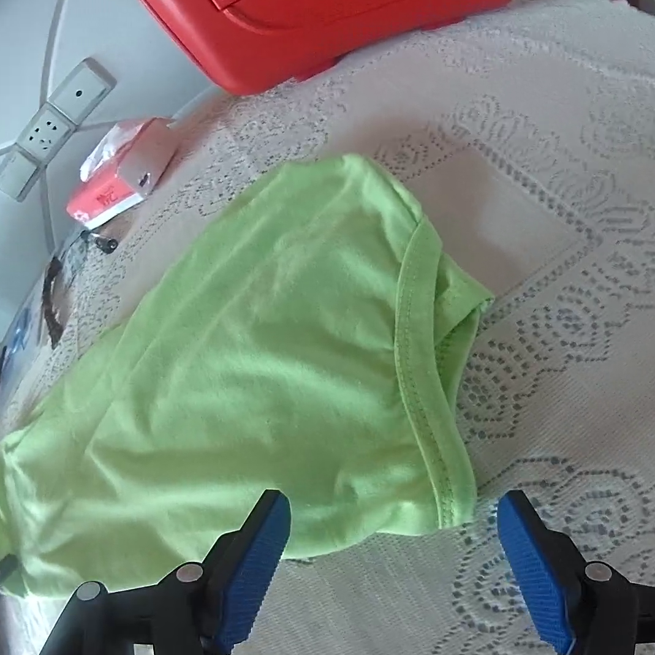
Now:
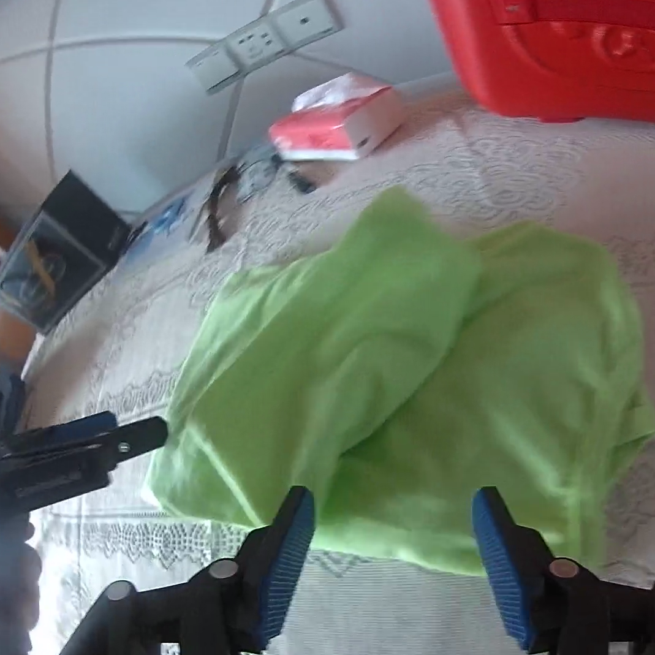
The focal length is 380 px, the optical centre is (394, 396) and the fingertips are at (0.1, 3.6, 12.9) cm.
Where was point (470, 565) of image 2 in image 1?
[334, 538]
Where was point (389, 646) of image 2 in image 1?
out of view
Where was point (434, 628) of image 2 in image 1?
[346, 621]
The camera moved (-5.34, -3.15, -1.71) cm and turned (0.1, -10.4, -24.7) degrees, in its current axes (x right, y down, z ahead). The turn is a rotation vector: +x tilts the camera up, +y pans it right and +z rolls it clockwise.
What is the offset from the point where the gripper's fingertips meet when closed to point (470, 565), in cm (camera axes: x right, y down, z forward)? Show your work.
Same point in image 1: (334, 538)
Lens distortion: too large to triangulate
Depth by eye ≈ 15.5 cm
Right of the camera ≈ 3.4 cm
Down from the camera ≈ 7.5 cm
Offset = (right, down, depth) - fingertips = (3.4, 7.5, 15.5) - (0.1, 3.6, 12.9) = (3.3, 3.9, 2.6) cm
Between the fingers? no
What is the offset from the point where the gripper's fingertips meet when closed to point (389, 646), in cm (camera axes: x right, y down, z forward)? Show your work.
Same point in image 1: out of view, so can't triangulate
Depth by eye ≈ 16.4 cm
Right of the camera ≈ -0.3 cm
Down from the camera ≈ 12.8 cm
Offset = (right, down, depth) - fingertips = (-0.3, 12.8, 16.4) - (0.1, 3.6, 12.9) = (-0.4, 9.2, 3.5) cm
Between the fingers? no
